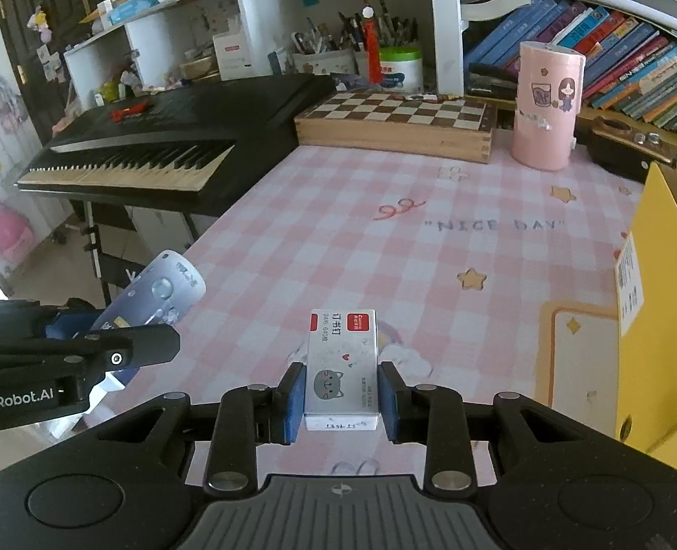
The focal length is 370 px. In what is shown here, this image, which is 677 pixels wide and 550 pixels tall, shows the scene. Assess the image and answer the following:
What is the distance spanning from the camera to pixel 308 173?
0.488m

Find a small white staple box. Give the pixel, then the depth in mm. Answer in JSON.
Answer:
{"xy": [343, 365], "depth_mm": 143}

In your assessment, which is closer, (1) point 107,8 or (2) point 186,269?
(2) point 186,269

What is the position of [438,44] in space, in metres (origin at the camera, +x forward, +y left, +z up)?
(0.496, -0.153, 0.356)

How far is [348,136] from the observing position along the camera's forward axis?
20.43 inches

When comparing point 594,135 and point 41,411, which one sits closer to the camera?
point 41,411

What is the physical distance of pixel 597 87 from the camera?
1.583ft

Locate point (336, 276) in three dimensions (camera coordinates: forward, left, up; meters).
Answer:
(0.339, 0.002, -0.001)

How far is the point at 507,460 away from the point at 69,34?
190.7 cm

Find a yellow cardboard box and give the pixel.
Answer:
(668,309)

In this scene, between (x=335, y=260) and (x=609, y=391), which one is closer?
(x=609, y=391)

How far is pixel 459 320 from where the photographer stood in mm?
285

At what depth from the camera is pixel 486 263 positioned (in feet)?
1.071

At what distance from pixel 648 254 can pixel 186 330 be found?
384 mm

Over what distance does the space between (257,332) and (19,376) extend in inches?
8.89

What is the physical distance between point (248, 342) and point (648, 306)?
1.000 feet

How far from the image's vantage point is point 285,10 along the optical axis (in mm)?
742

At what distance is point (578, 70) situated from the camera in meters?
0.340

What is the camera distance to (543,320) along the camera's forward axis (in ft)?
0.892
